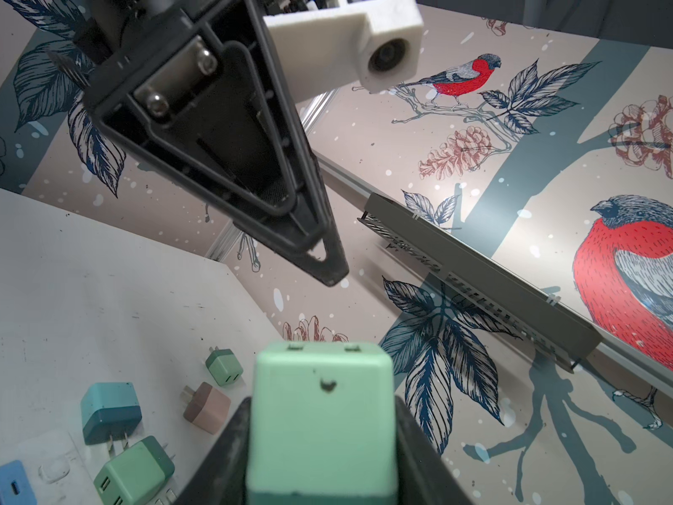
the spot at (256,382) depth (from camera) (millimetres): 78
the spot at (289,379) camera depth (millimetres): 78
the spot at (588,67) depth from viewpoint (millimetres): 631
sensor-to-spot at (59,151) distance (millimetres): 524
distant one of the spot at (389,459), the spot at (467,451): spot at (467,451)
estimated 3D distance, the spot at (59,151) to the spot at (573,96) (millimetres): 1062
